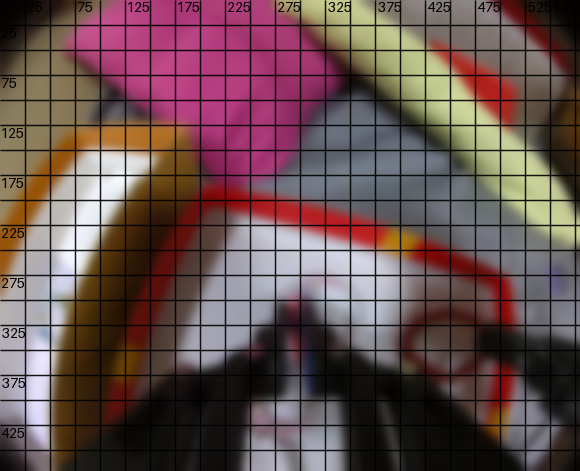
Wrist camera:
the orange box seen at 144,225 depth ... 121 mm
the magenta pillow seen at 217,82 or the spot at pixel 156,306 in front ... the spot at pixel 156,306
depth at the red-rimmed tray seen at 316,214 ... 139 mm
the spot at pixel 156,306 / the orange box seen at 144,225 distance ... 51 mm
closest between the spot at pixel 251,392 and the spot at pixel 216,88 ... the spot at pixel 251,392
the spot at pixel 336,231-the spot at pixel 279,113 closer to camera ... the spot at pixel 336,231
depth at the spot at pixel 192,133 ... 161 mm
